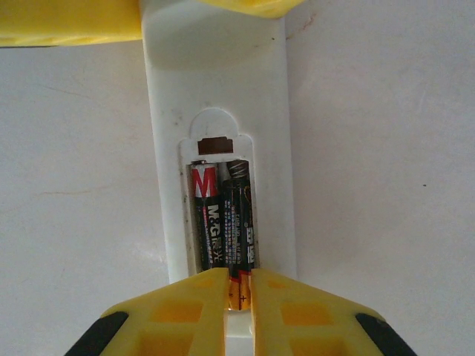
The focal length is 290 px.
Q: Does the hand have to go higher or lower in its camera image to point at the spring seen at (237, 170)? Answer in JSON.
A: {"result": "up"}
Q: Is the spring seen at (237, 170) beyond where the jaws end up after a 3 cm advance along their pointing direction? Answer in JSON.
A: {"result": false}
